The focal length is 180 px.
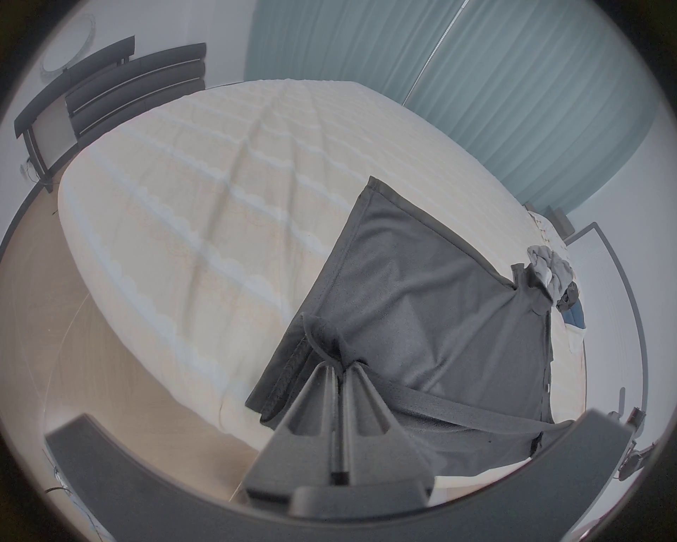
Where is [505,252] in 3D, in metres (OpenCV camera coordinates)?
(0.429, -0.046, 0.363)

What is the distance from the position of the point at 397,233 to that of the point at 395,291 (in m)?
0.083

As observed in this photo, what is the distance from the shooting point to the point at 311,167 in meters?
0.242

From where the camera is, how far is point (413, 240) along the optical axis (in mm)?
231

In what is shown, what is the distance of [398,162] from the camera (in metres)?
0.348

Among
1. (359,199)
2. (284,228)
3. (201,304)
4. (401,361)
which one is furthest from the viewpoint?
(359,199)

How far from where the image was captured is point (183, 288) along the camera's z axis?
124mm

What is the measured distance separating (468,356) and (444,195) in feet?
1.098

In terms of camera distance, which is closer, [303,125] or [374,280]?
[374,280]

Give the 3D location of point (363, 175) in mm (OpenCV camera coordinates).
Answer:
(42, -156, 276)

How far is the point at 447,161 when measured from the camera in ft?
1.686

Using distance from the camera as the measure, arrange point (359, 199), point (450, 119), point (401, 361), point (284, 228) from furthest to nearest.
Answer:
point (450, 119) > point (359, 199) > point (284, 228) > point (401, 361)

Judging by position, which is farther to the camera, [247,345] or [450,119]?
[450,119]

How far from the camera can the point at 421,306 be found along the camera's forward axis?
0.188 m

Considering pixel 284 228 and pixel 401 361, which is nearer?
pixel 401 361

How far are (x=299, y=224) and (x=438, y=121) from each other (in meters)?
1.572

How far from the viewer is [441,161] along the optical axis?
1.586 ft

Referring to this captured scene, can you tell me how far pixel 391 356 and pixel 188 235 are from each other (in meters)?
0.222

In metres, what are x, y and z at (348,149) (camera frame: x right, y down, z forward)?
(0.021, -0.228, 0.304)

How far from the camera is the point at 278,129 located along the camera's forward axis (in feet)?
0.877

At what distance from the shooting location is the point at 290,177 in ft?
0.713

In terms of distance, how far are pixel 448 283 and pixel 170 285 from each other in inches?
11.99

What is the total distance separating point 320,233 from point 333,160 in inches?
6.09
